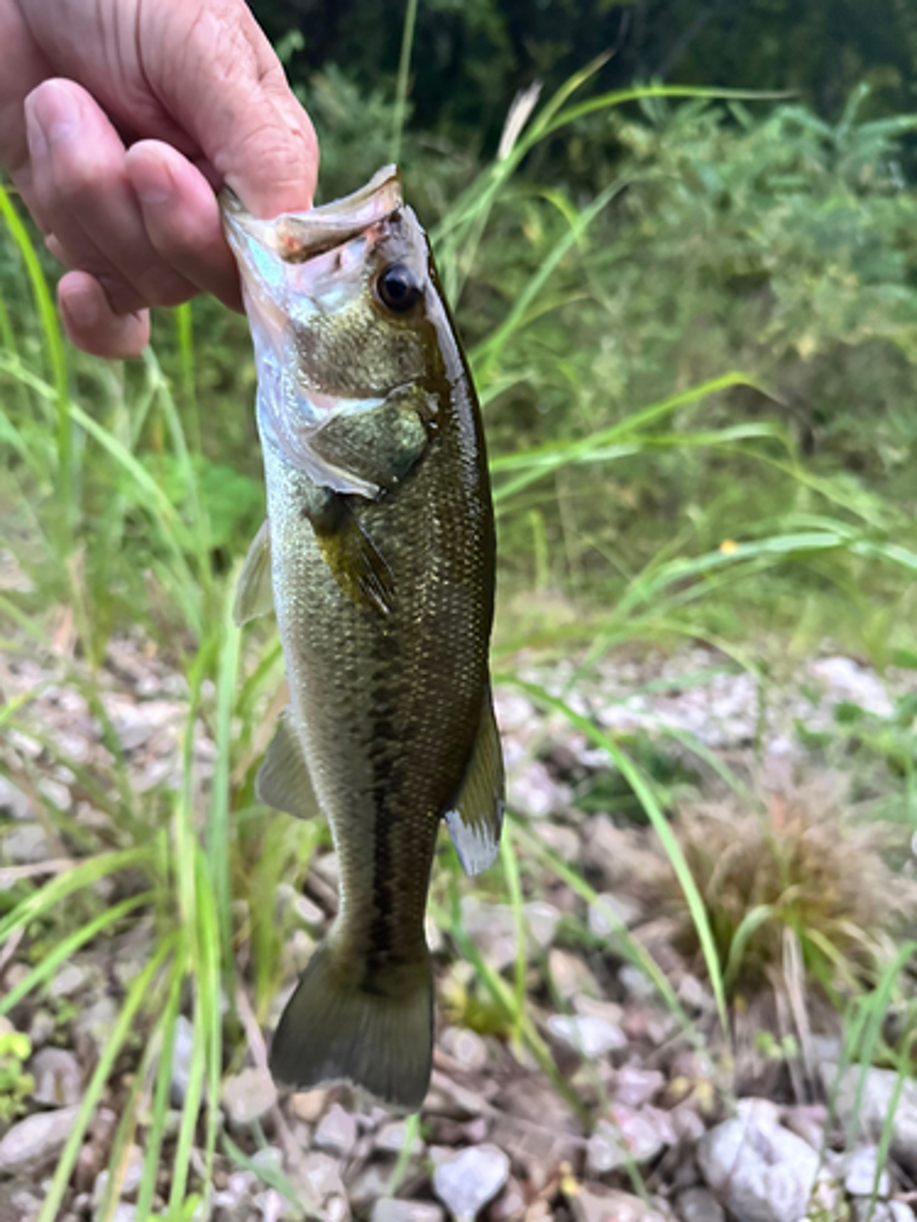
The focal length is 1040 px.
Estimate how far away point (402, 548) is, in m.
0.256
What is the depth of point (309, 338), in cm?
26.5
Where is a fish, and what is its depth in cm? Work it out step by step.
Pixel: (368, 607)
Endpoints: (353, 196), (397, 1105)
Apparent span = sqrt((397 - 353)^2 + (1105 - 196)^2) = 910 px
Physical span ≈ 23.0 cm
Depth = focal length * physical span / apparent span = 1040 * 23.0 / 910 = 26.3 cm
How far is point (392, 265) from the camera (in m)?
0.260
